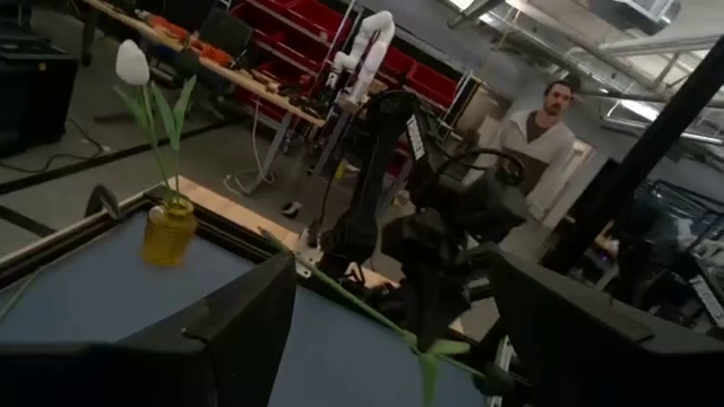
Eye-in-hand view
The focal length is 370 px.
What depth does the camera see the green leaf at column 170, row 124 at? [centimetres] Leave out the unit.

55.0

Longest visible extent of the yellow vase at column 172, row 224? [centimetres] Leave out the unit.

10.7

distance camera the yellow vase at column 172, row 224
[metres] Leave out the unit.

0.555

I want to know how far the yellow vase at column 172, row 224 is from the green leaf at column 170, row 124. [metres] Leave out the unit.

0.151

